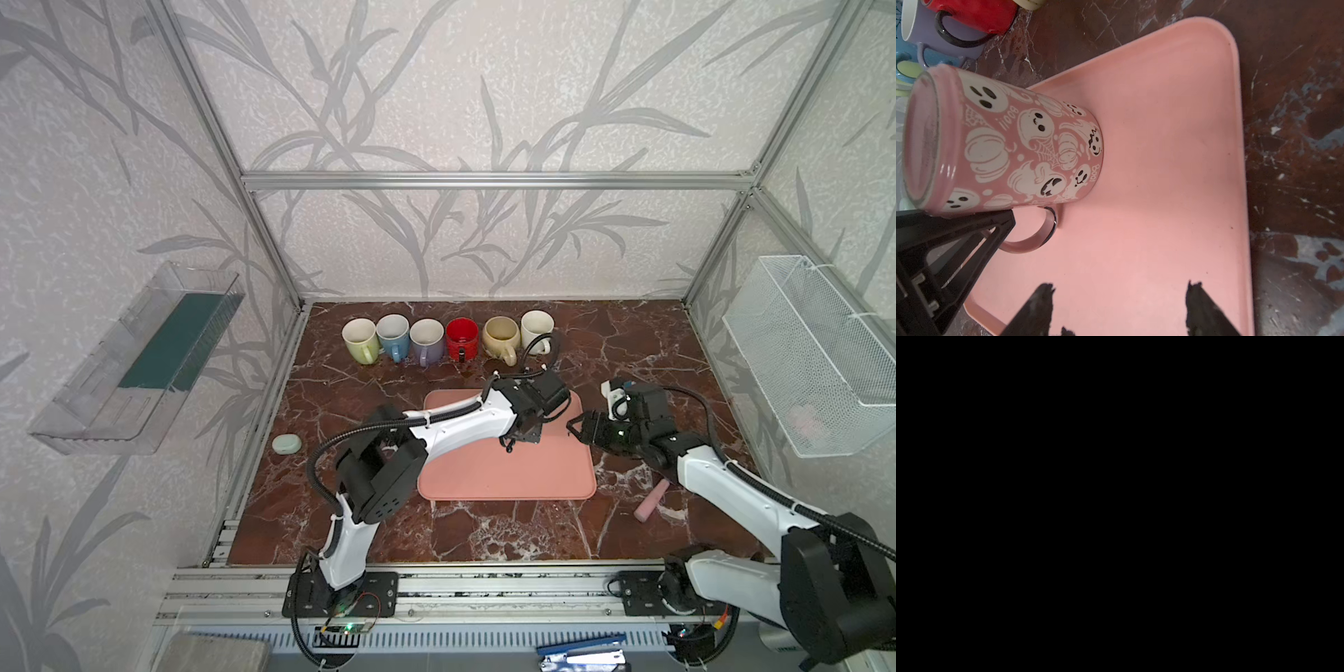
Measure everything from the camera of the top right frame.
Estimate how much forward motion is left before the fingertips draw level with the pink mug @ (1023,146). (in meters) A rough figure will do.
0.07 meters.
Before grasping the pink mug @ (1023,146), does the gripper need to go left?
Yes.
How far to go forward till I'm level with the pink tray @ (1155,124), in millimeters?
107 millimeters.
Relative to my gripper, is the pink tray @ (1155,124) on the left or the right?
Right.
